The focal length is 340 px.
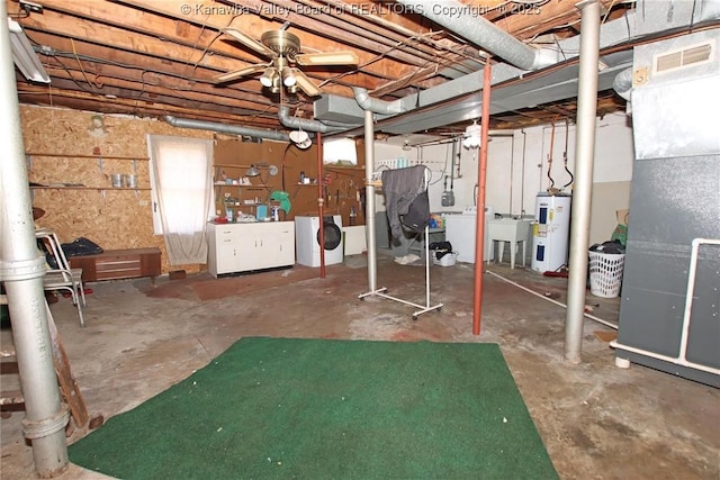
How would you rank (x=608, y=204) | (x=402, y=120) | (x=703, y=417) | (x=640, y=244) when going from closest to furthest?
(x=703, y=417), (x=640, y=244), (x=402, y=120), (x=608, y=204)

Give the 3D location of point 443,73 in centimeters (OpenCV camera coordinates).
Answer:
(86, -170, 342)

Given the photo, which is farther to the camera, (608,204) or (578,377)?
(608,204)

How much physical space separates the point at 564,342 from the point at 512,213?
4.32 metres

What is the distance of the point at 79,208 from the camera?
5082 mm

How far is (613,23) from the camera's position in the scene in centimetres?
235

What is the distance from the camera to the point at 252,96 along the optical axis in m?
4.41

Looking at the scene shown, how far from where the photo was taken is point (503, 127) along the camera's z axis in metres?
6.29

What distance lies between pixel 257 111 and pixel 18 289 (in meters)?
4.38

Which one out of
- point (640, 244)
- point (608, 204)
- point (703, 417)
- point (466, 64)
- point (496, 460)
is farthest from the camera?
point (608, 204)

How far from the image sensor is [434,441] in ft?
5.87

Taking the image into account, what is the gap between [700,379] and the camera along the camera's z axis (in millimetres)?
2246

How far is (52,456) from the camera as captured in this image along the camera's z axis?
1562 millimetres

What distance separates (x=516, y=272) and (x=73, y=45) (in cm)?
622

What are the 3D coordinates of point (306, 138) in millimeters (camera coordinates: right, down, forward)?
(-829, -1571, 5199)

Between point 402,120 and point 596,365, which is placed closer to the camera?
point 596,365

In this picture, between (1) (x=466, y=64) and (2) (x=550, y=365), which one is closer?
(2) (x=550, y=365)

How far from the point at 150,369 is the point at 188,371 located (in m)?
0.32

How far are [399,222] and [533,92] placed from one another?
1.82m

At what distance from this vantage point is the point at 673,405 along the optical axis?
2.07 m

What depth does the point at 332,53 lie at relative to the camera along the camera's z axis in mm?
2354

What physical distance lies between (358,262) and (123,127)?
4.53 m

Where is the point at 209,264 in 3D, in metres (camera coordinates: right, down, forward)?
(-2.63, 0.43, 5.87)
